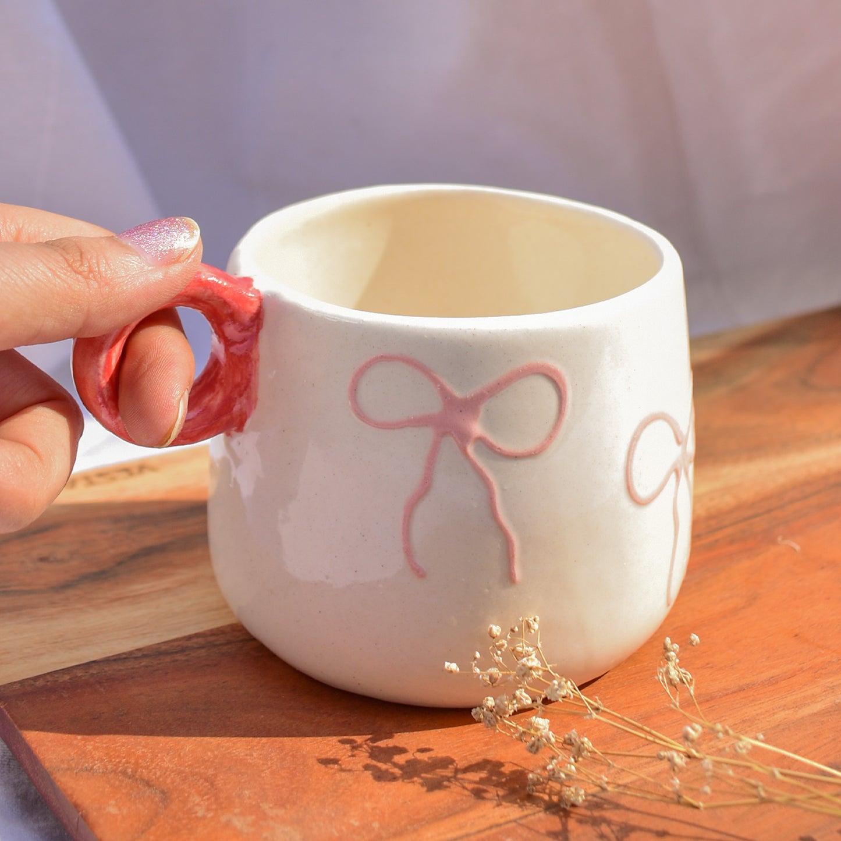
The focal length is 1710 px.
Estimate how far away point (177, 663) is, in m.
0.338
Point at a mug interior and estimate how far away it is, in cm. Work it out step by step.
Position in the image: (451, 251)
Edge pixels: (240, 247), (660, 257)
Apparent span = sqrt((660 - 240)^2 + (257 - 247)^2) = 420 px
Real span ≈ 9.2 cm
Distance from the camera = focal length * real span / apparent span = 1710 * 9.2 / 420 = 37.5 cm
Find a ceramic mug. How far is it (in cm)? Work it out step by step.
Position in the image: (439, 433)
Edge pixels: (81, 387), (691, 462)
Apparent span = sqrt((691 - 81)^2 + (462 - 387)^2) = 615 px
Real span ≈ 11.1 cm
Distance from the camera = focal length * real span / apparent span = 1710 * 11.1 / 615 = 30.9 cm
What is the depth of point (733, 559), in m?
0.376
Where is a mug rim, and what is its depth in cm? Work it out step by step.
Position in the image: (459, 320)
Edge pixels: (230, 256), (681, 270)
Apparent span = sqrt((681 - 230)^2 + (270 - 256)^2) = 451 px
Real span ≈ 8.2 cm
Distance from the camera = focal length * real span / apparent span = 1710 * 8.2 / 451 = 31.1 cm
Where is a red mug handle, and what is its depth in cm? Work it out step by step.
Position in the image: (217, 375)
Edge pixels: (85, 404), (262, 325)
Apparent span = sqrt((262 - 85)^2 + (404 - 325)^2) = 194 px
Real span ≈ 3.5 cm
Distance from the camera = focal length * real span / apparent span = 1710 * 3.5 / 194 = 30.9 cm
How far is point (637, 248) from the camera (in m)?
0.342
